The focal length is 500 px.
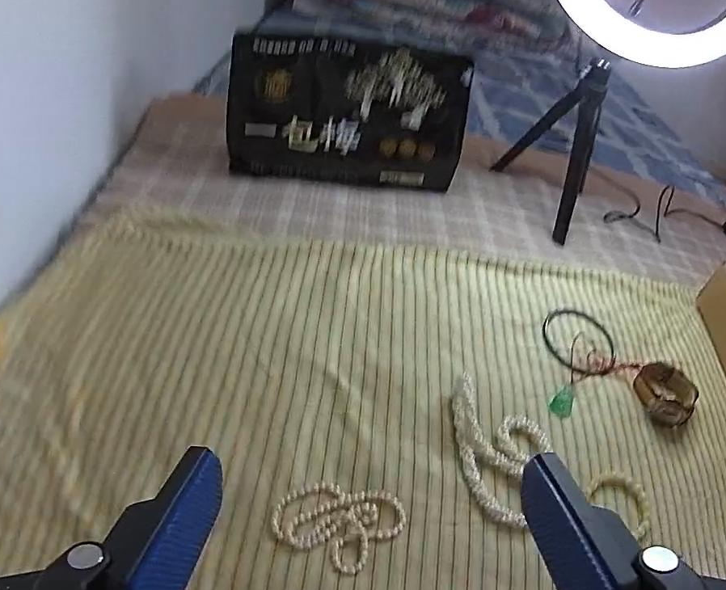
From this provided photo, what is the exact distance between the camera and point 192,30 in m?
0.620

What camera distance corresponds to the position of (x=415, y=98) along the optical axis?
0.460 m

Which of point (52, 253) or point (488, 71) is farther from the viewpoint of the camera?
point (488, 71)

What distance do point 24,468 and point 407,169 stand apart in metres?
0.427

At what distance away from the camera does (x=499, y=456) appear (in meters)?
0.301

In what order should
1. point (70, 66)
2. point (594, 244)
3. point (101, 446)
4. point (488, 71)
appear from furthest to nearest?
1. point (488, 71)
2. point (594, 244)
3. point (70, 66)
4. point (101, 446)

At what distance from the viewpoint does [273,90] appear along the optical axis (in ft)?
1.436

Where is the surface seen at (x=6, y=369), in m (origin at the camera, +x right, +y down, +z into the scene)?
(-0.244, 0.047, 0.275)

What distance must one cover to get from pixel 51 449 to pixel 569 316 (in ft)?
1.354

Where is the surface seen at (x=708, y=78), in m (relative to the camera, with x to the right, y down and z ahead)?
(1.335, -0.871, 1.466)

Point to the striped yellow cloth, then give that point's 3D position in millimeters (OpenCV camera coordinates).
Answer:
(204, 343), at (-107, 32, 326)

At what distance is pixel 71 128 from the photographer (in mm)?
374

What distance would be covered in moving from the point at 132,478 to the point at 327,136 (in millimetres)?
349

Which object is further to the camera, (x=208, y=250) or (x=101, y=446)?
(x=208, y=250)

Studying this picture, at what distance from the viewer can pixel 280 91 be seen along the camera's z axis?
439 millimetres

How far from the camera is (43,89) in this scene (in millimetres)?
313

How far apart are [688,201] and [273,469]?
0.731 m

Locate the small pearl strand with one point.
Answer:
(338, 521)

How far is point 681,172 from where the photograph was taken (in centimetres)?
79.6
